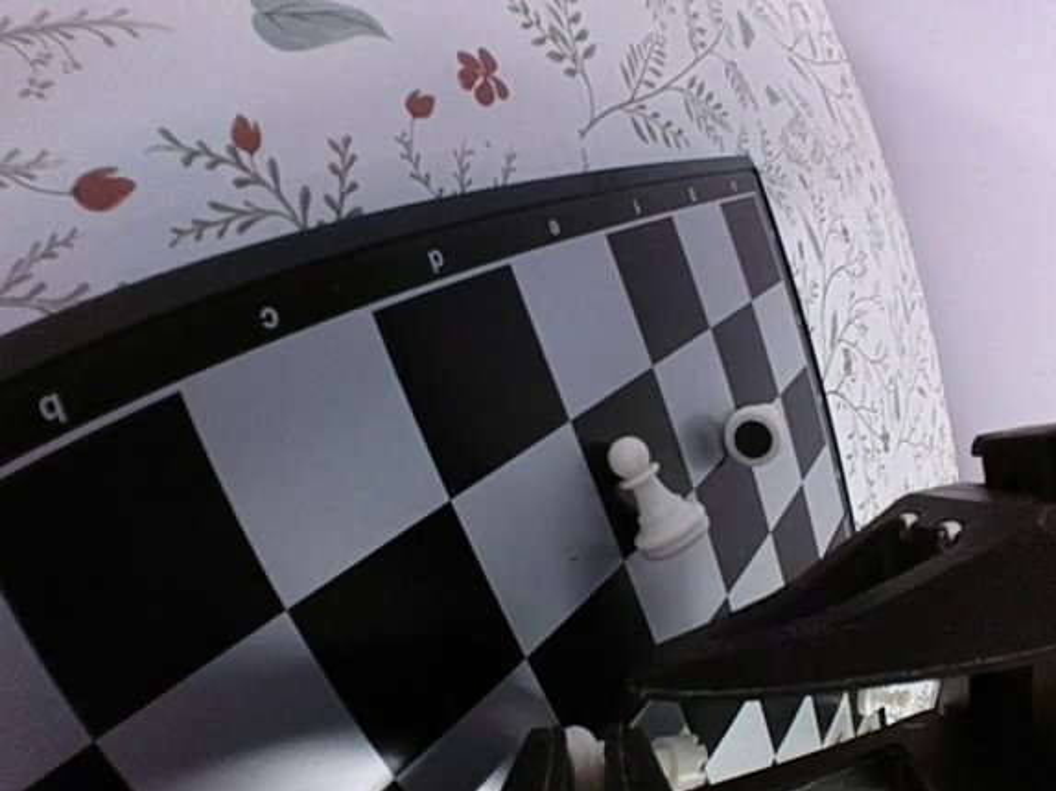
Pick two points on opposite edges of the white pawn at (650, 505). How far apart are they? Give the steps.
Real size: about 2.3 cm
Edges: (609, 460), (687, 546)
Size in pixels = sqrt((687 - 609)^2 + (546 - 460)^2) = 116 px
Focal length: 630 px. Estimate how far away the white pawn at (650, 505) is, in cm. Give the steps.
Distance from the camera = focal length * real size / size in pixels = 630 * 2.3 / 116 = 12.5 cm
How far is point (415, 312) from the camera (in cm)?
9.5
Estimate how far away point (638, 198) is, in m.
0.146
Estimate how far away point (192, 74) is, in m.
0.081
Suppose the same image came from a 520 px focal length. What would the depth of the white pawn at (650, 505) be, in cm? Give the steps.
Distance from the camera = focal length * real size / size in pixels = 520 * 2.3 / 116 = 10.3 cm
